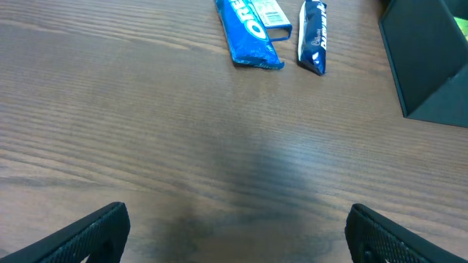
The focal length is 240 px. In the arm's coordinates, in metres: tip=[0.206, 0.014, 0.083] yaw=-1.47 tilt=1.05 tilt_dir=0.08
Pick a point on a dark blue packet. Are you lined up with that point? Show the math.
Dark blue packet: at (251, 47)
Spot straight below the gripper: (227, 249)
Offset right in the picture ≈ 0.019 m
Offset up in the picture ≈ 0.191 m
Picture right, in the arm's axes = (cos(yaw), sin(yaw)) = (cos(-1.47), sin(-1.47)) = (0.101, -0.995)
Picture up, in the arm's axes = (-sin(yaw), cos(yaw)) = (0.995, 0.101)
Move = offset right × picture right + offset up × picture up = 0.019 × (0.101, -0.995) + 0.191 × (0.995, 0.101) = (0.192, 0.000) m
Target = tip + move = (0.206, 0.014) + (0.192, 0.000) = (0.398, 0.014) m
Length of the move = √(0.192² + 0.000²) = 0.192 m
Lined up (within 0.02 m)? 0.192 ≥ 0.02, so no
